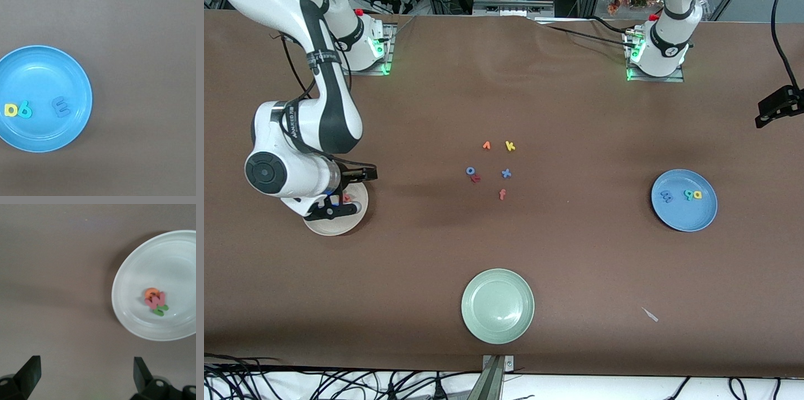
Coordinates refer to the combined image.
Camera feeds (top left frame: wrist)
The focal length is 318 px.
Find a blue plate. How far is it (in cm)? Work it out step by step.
Location: (37, 109)
Edge pixels: (38, 46), (38, 152)
Apparent size = 152 - 46 = 106 px
True size ~ 19.5 cm
Depth = focal length * true size / apparent size = 318 * 19.5 / 106 = 58.5 cm
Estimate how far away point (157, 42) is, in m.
0.584
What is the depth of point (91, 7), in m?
0.573
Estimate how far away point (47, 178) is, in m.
0.627
